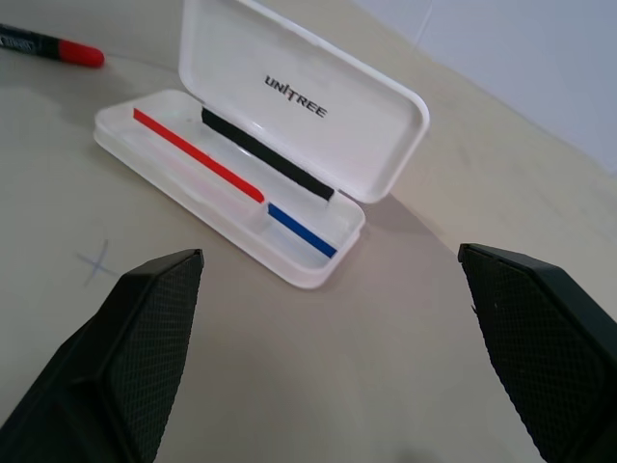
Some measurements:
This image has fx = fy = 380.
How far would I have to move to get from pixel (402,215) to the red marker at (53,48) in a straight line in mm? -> Best guess: 331 mm.
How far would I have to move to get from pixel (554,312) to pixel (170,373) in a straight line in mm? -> Best guess: 73 mm.
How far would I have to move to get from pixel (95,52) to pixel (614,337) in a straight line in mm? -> Best guess: 408 mm.
